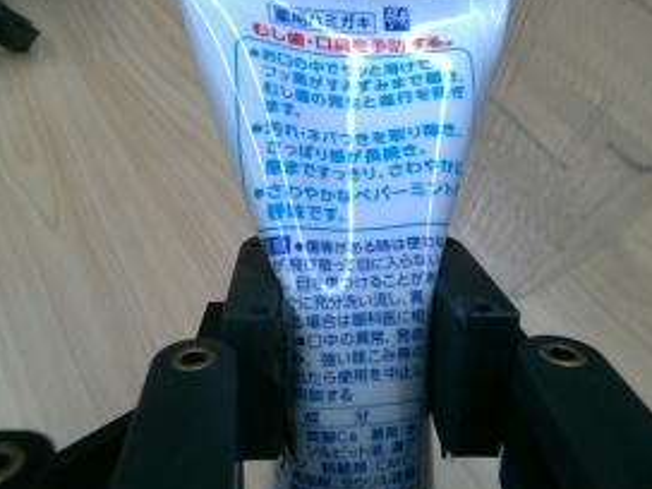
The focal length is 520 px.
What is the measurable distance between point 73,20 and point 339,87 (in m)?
0.326

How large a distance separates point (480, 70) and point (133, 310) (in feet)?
0.653

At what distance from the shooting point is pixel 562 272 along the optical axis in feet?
0.795

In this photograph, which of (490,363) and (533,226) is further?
(533,226)

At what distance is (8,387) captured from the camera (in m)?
0.215

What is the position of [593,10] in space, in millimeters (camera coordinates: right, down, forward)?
(123, -108, 241)

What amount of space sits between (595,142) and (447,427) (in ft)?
0.801

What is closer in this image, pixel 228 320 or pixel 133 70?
pixel 228 320

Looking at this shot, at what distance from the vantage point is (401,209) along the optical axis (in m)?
0.082

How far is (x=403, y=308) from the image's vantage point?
3.25 inches

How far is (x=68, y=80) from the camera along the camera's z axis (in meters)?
0.304

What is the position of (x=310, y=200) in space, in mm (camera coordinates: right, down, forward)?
(-2, -7, 81)

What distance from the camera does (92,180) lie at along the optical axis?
0.884 ft

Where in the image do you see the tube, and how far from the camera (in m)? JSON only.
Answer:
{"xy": [351, 188], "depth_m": 0.081}

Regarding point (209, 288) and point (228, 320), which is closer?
point (228, 320)

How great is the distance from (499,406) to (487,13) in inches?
2.39

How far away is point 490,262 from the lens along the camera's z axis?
0.257 metres

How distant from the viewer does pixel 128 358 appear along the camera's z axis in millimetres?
225
